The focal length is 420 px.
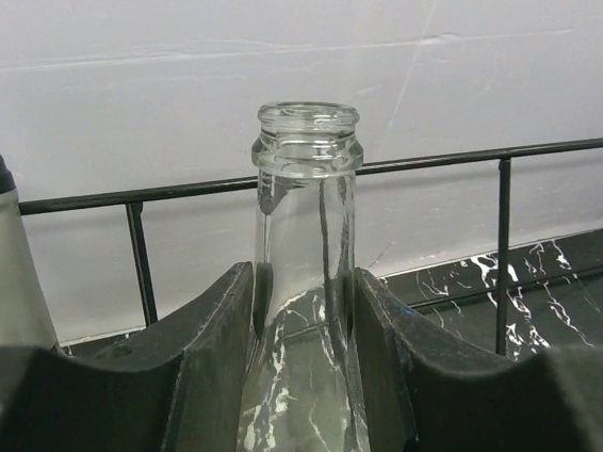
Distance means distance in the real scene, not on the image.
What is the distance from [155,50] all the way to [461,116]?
17.3 centimetres

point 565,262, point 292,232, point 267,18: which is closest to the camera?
point 292,232

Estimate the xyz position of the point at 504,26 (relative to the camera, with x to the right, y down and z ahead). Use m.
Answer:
(0.099, -0.098, 0.200)

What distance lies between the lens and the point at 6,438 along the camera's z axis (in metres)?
0.031

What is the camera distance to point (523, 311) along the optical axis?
382 mm

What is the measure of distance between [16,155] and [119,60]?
0.225ft

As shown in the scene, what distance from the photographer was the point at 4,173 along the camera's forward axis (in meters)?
0.133

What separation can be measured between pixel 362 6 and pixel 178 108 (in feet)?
0.299

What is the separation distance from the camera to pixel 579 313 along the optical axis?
387 millimetres

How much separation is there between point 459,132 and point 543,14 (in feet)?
0.249

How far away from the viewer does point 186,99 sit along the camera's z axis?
0.613 feet

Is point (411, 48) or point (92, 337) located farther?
point (92, 337)

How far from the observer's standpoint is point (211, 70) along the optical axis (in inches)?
7.02

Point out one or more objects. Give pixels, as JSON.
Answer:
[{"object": "clear bottle", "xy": [307, 147]}]

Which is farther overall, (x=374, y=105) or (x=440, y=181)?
(x=440, y=181)

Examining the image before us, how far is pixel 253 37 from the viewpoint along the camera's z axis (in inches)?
6.72

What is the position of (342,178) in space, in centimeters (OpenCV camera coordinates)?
(1.2, -1.3, 11.8)

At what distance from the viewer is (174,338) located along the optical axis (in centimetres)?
8.2
